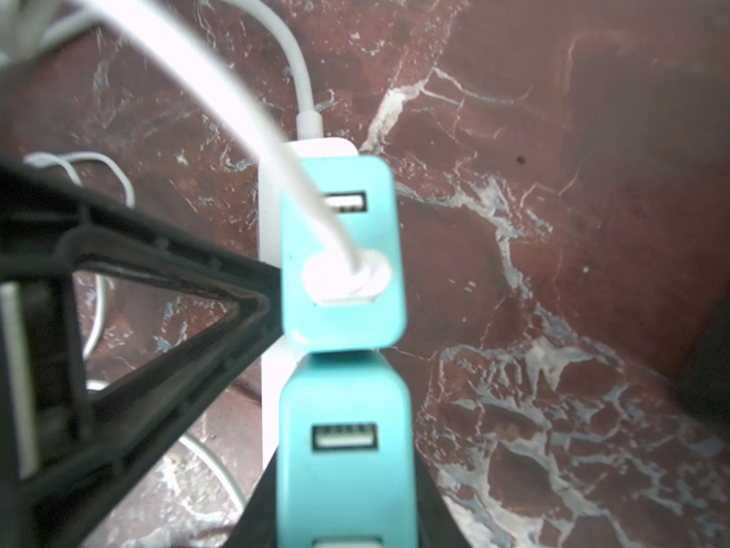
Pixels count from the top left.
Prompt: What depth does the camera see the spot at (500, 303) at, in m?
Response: About 0.13 m

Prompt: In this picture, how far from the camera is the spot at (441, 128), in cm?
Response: About 15 cm

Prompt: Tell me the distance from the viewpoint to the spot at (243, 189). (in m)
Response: About 0.14 m

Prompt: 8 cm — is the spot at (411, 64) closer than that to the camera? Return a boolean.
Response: False

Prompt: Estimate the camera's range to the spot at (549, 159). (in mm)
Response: About 142 mm

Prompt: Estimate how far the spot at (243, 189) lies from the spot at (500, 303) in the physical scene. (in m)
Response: About 0.13 m

